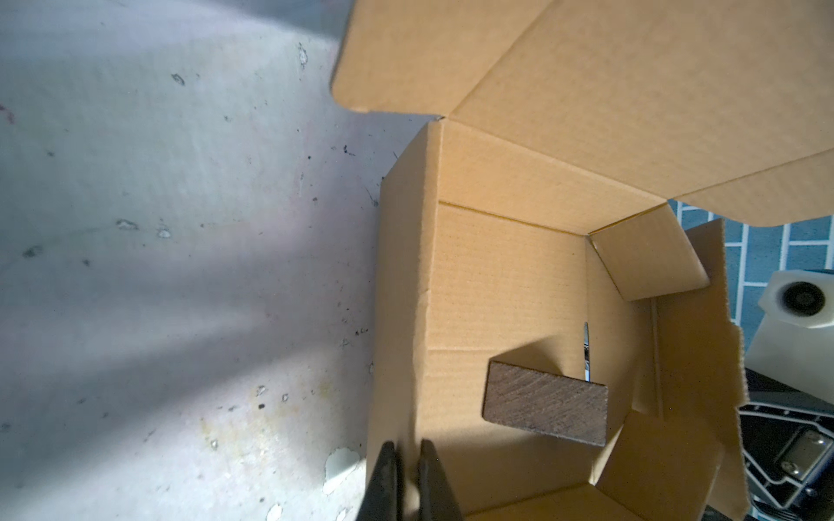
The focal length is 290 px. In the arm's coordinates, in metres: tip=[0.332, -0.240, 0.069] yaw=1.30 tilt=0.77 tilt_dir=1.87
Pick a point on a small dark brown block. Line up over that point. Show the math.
Small dark brown block: at (534, 400)
Where the gripper would land: (325, 392)
Gap right in the picture ≈ 0.098 m
Gap up in the picture ≈ -0.014 m
Picture right, in the arm's axes = (cos(yaw), sin(yaw)) = (cos(1.30), sin(1.30)) = (0.267, 0.964)
Picture up, in the arm's axes = (-sin(yaw), cos(yaw)) = (-0.964, 0.267)
Move = gap right × picture right + gap up × picture up = 0.098 × (0.267, 0.964) + (-0.014) × (-0.964, 0.267) = (0.040, 0.091) m
Target = tip + move = (0.332, -0.240) + (0.040, 0.091) = (0.372, -0.149) m
Distance to move = √(0.040² + 0.091²) = 0.099 m
Lined up before the move (within 0.02 m)? 0.099 ≥ 0.02, so no
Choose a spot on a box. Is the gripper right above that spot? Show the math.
Box: at (606, 107)
Where the gripper would land: (325, 392)
Gap right in the picture ≈ 0.038 m
Gap up in the picture ≈ 0.097 m
Picture right, in the arm's axes = (cos(yaw), sin(yaw)) = (cos(1.30), sin(1.30)) = (0.267, 0.964)
Picture up, in the arm's axes = (-sin(yaw), cos(yaw)) = (-0.964, 0.267)
Move = gap right × picture right + gap up × picture up = 0.038 × (0.267, 0.964) + 0.097 × (-0.964, 0.267) = (-0.083, 0.063) m
Target = tip + move = (0.332, -0.240) + (-0.083, 0.063) = (0.249, -0.177) m
Distance to move = √((-0.083)² + 0.063²) = 0.104 m
Lined up (within 0.02 m)? 0.104 ≥ 0.02, so no
